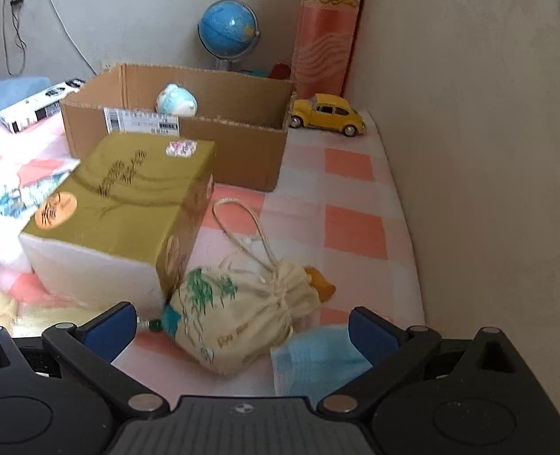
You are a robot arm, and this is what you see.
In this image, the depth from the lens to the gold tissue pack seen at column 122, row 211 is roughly 176 mm.
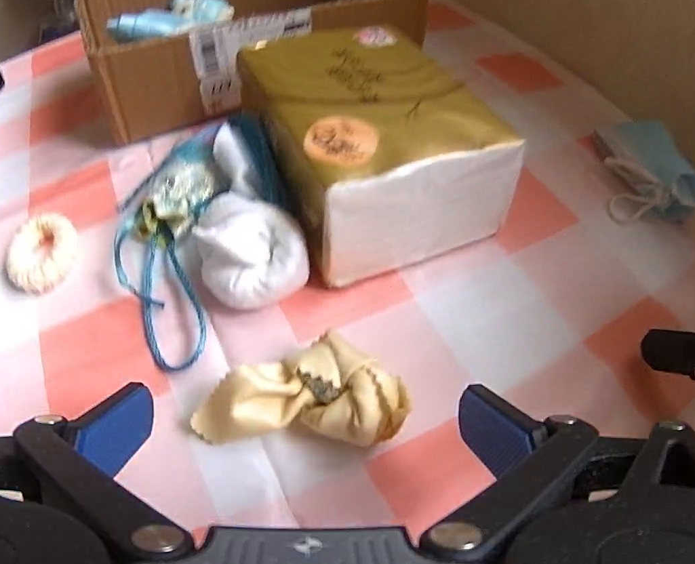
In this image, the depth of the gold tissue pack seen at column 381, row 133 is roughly 200 mm.
